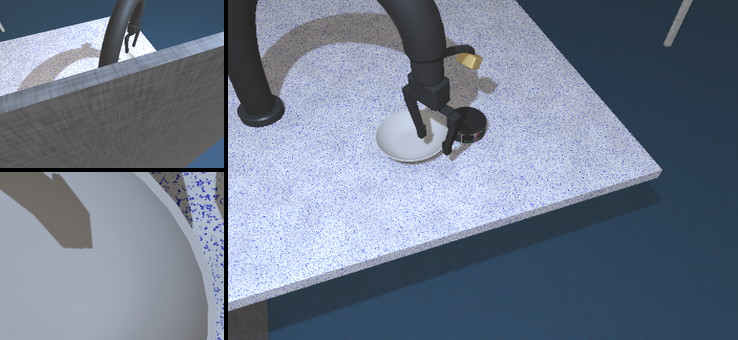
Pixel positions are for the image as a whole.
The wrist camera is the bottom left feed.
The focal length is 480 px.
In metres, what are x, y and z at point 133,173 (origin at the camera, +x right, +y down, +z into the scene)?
(0.007, -0.025, 0.149)

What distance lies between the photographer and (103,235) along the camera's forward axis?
0.616 feet

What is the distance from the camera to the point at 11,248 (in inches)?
7.73

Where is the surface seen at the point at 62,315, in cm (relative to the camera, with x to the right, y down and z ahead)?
(-2.1, 2.5, 20.6)

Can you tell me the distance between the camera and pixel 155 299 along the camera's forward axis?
0.190 metres

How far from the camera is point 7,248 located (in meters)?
0.197

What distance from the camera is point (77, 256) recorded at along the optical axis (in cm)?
19.3

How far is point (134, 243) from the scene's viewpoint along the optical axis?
0.602 ft

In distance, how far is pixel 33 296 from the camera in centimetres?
20.4

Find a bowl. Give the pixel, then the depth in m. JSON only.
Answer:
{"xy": [35, 280], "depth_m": 0.201}

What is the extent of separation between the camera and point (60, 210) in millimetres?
187
